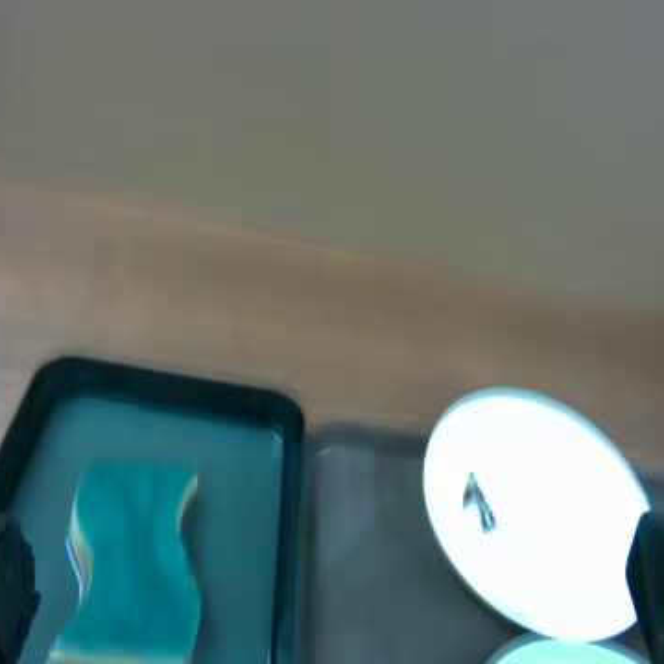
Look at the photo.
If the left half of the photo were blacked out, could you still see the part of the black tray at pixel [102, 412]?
No
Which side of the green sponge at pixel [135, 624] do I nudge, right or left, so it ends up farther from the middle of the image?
Right
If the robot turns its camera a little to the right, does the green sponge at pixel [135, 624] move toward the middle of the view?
No
